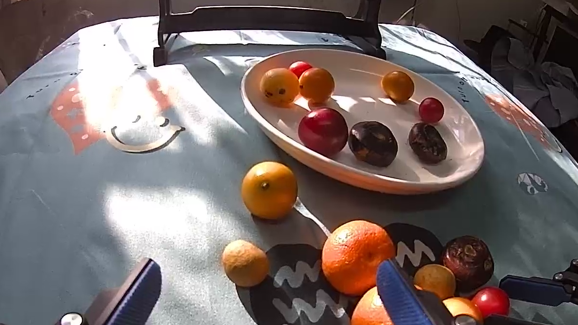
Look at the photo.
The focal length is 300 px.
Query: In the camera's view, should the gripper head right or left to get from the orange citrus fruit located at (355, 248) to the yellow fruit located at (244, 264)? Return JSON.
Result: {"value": "left"}
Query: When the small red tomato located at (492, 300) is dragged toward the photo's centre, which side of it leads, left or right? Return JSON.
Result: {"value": "left"}
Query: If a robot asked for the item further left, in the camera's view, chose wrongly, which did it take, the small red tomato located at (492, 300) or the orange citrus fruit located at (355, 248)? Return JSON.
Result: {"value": "the small red tomato"}
